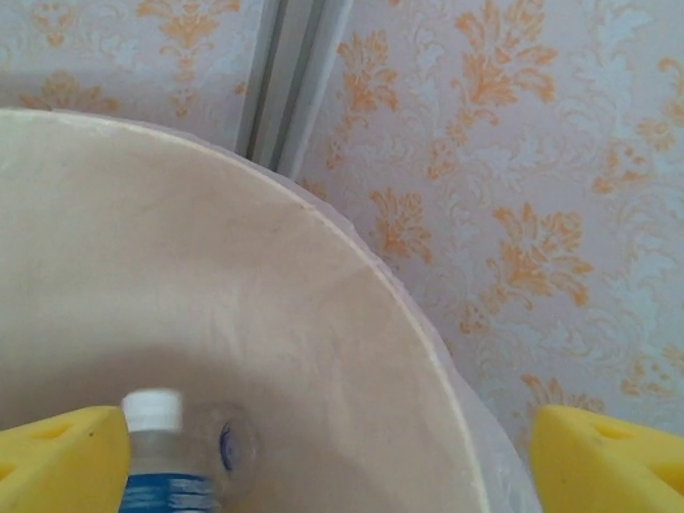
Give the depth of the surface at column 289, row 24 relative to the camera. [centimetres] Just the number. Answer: 29.4
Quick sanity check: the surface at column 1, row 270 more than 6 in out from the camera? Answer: Yes
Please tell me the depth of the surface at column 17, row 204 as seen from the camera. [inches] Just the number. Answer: 8.2
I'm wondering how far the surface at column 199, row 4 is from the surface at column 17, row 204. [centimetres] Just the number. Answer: 15.1
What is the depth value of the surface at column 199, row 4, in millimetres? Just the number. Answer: 279
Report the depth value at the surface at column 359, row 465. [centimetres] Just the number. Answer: 20.9
